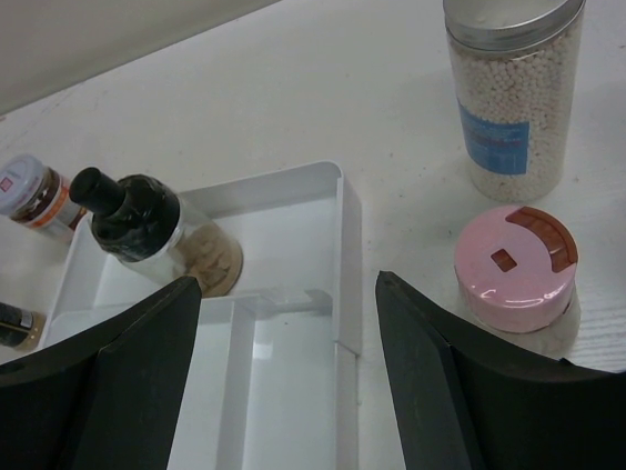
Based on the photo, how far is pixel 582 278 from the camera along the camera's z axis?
0.863ft

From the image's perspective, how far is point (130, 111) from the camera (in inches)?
21.42

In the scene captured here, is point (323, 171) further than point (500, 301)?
Yes

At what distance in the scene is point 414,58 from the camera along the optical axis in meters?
0.395

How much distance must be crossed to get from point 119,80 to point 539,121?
55.5 cm

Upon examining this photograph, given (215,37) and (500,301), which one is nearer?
(500,301)

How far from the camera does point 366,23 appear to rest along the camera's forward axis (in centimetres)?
44.2

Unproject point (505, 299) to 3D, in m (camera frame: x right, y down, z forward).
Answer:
(0.076, 0.025, 0.173)

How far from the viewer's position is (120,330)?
0.094m

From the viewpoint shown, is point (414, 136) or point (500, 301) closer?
point (500, 301)

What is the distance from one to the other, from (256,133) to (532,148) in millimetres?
263

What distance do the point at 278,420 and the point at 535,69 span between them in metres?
0.254

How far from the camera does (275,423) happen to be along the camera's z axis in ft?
0.961

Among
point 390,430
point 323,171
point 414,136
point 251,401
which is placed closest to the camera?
point 390,430

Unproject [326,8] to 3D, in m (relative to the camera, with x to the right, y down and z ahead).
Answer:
(0.015, -0.253, 0.480)

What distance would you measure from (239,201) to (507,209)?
240mm

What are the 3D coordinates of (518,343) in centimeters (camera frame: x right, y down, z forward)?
(9.6, 5.1, 20.5)

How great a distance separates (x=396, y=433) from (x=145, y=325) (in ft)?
0.700

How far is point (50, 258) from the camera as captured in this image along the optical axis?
474 millimetres

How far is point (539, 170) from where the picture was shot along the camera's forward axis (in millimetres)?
267

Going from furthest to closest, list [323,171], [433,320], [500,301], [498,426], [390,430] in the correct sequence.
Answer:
[323,171], [390,430], [500,301], [433,320], [498,426]

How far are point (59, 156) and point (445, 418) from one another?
621 millimetres

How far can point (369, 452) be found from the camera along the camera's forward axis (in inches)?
10.48
